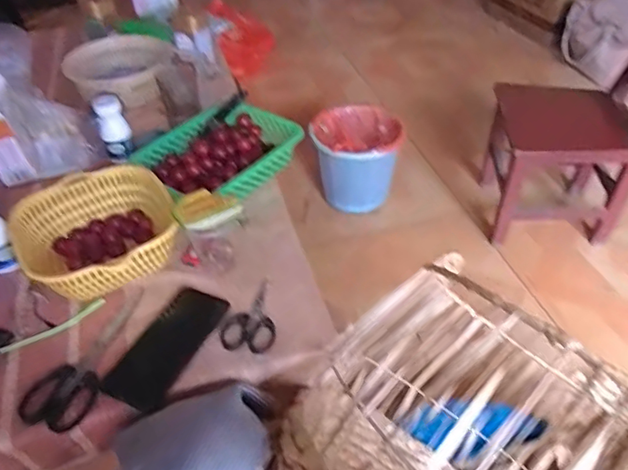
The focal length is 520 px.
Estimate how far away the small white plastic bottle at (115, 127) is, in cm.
89.8
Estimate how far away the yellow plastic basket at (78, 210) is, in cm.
71.8
